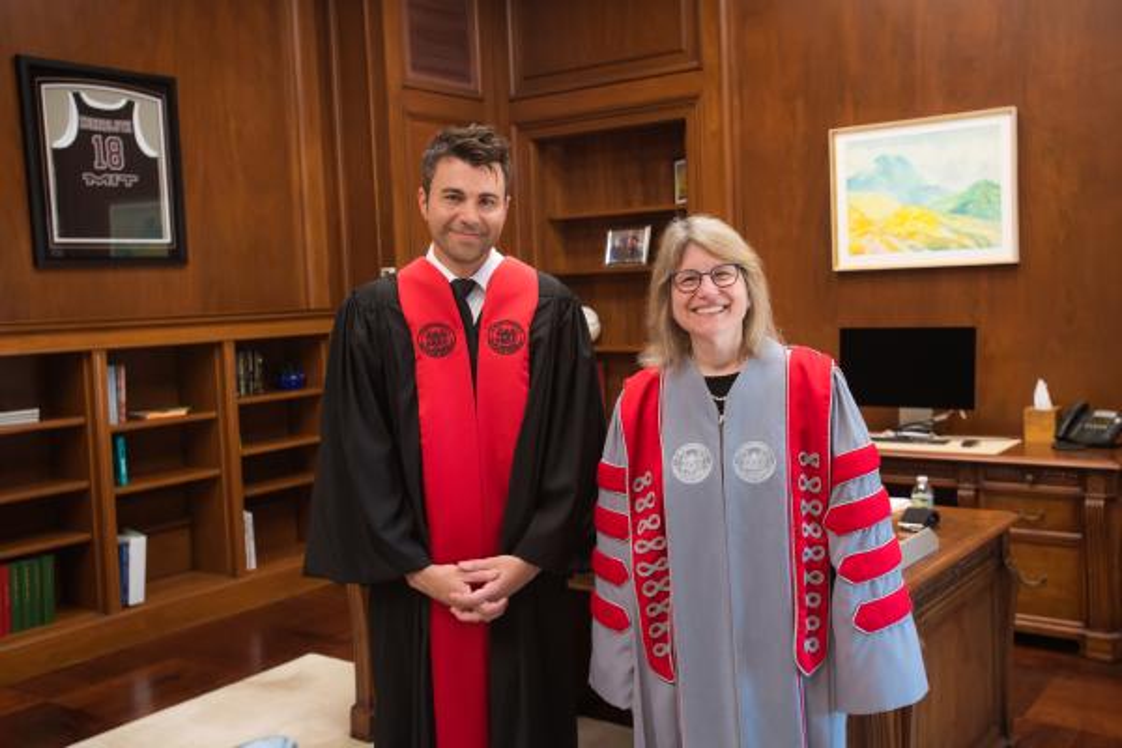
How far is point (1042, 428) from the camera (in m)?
4.676
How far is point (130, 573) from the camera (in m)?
4.914
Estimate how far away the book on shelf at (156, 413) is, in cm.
507.8
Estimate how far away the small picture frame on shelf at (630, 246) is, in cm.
642.6
